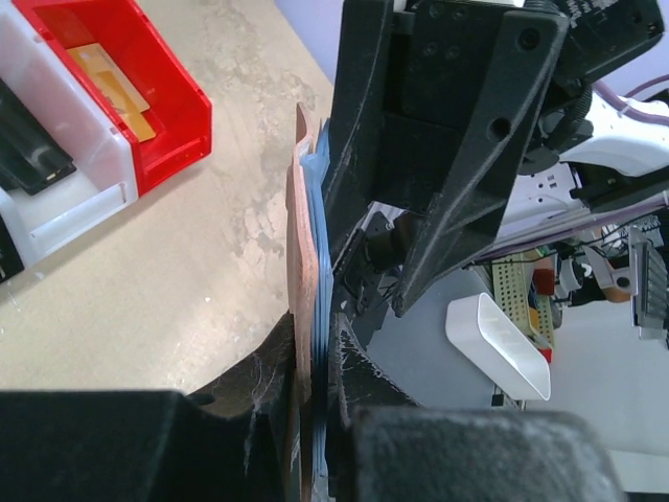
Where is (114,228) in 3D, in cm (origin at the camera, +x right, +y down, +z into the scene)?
(-23.3, -2.7, 41.7)

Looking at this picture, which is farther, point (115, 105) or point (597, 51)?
point (115, 105)

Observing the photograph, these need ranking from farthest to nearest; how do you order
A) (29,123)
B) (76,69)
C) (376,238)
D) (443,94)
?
(376,238) → (29,123) → (76,69) → (443,94)

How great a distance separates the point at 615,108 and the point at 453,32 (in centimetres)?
26.5

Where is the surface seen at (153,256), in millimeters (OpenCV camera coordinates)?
(-203, 2, 440)

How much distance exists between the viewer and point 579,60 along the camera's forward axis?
0.217m

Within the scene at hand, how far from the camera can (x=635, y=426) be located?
2420 mm

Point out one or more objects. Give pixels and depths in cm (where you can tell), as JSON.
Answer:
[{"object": "card holder", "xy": [303, 261]}, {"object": "golden-yellow credit card", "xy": [105, 75], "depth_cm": 45.4}, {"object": "white bin", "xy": [63, 184], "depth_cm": 38.9}, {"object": "red bin", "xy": [172, 99], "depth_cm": 47.2}]

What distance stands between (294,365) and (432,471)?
0.073 m

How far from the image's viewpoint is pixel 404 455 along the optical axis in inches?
1.19

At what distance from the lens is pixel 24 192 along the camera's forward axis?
0.362 metres

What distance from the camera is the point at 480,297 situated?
823 mm

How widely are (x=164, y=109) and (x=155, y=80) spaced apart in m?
0.033

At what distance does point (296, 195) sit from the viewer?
113mm

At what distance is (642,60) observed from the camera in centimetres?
63.8

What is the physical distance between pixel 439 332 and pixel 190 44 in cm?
66.4

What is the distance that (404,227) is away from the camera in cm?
63.3

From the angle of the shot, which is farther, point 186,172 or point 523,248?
point 523,248
